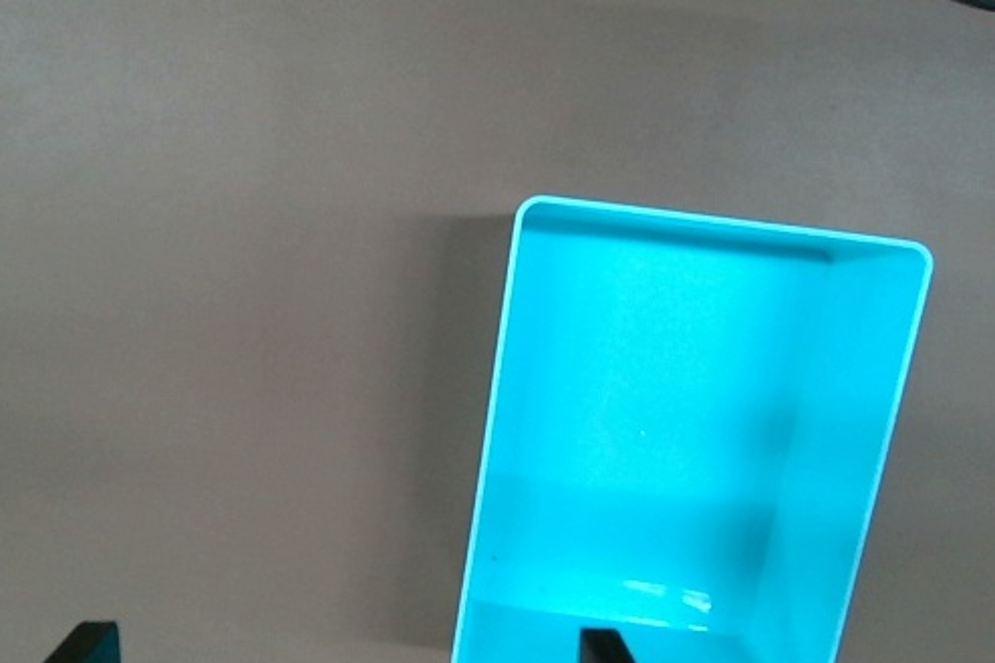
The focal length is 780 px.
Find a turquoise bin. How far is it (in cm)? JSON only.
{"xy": [699, 369], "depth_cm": 53.4}
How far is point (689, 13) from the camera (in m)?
0.500
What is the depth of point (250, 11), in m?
0.515
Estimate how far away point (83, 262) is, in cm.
55.2
